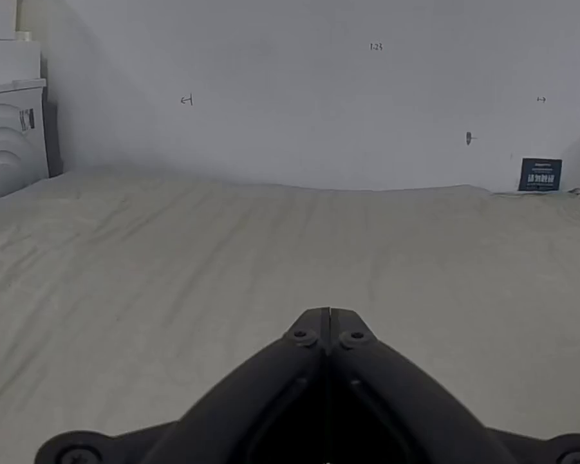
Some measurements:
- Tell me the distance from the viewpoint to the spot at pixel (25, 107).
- Somewhere near 1059 mm.
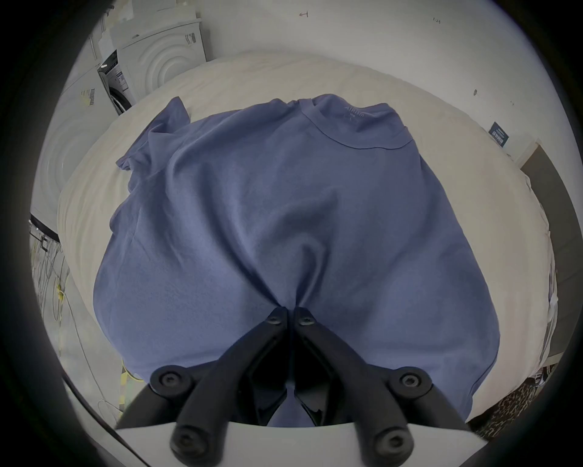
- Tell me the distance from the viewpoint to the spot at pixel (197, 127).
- Somewhere near 181 mm.
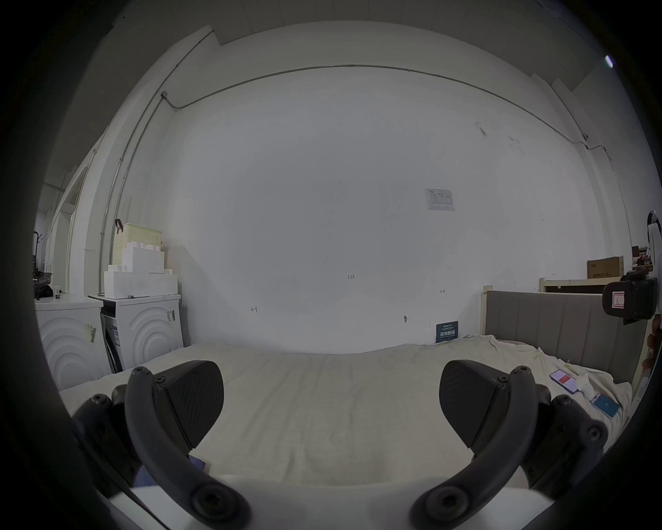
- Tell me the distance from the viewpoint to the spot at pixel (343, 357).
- Somewhere near 1004 mm.
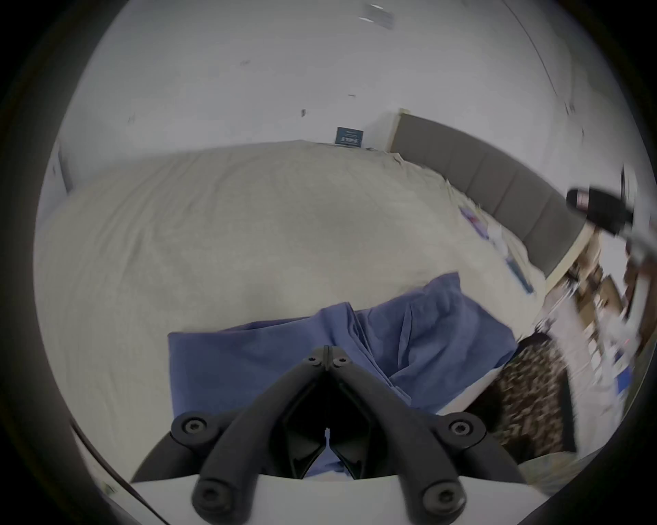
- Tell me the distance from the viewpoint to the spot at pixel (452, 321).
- Somewhere near 199 mm.
